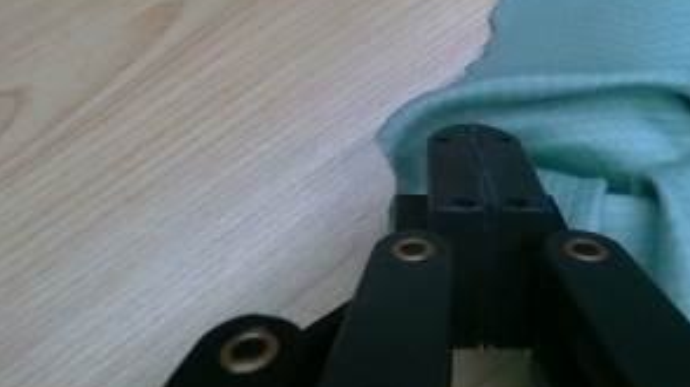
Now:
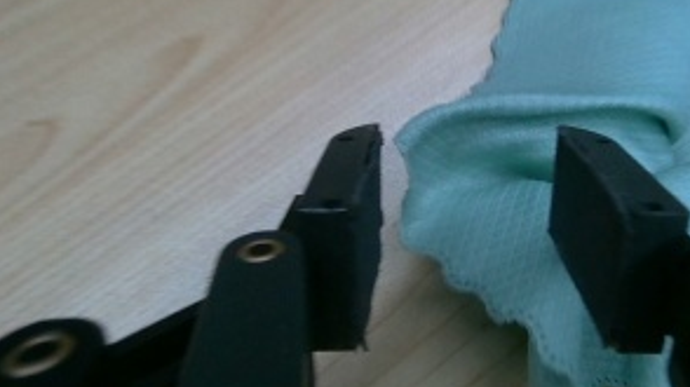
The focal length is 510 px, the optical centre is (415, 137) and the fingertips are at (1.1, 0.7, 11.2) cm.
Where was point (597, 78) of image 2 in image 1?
[609, 51]
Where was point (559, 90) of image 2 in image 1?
[565, 68]
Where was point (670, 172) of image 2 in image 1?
out of view
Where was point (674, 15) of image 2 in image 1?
out of view
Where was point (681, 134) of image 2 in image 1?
out of view
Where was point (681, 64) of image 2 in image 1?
out of view
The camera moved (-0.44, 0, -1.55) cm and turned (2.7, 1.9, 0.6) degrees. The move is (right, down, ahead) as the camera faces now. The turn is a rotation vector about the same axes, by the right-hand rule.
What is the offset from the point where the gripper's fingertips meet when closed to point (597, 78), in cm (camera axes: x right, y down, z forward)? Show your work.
Match in image 1: (609, 51)
Lens distortion: small
With the camera's turn undone = (609, 51) rotated by (-2.7, -1.9, -0.6) degrees = (588, 75)
Disparity in x = 588 - 597 = -9 px, too small to triangulate
Depth ~ 13.8 cm
Right of the camera = (x - centre x) * depth / focal length = (597 - 415) * 13.8 / 510 = 4.9 cm
Down from the camera = (y - centre y) * depth / focal length = (78 - 137) * 13.8 / 510 = -1.6 cm
Offset = (right, down, depth) - fingertips = (4.9, -1.6, 13.8) - (1.1, 0.7, 11.2) = (3.8, -2.3, 2.6) cm
Would the fingertips close on that exact spot? no
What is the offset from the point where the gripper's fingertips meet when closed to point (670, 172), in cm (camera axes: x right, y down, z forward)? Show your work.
Match in image 1: out of view, so can't triangulate
Depth ~ 11.2 cm
Right of the camera = (x - centre x) * depth / focal length = (670 - 415) * 11.2 / 510 = 5.6 cm
Down from the camera = (y - centre y) * depth / focal length = (172 - 137) * 11.2 / 510 = 0.8 cm
Offset = (right, down, depth) - fingertips = (5.6, 0.8, 11.2) - (1.1, 0.7, 11.2) = (4.5, 0.1, 0.0) cm
Would the fingertips close on that exact spot? maybe
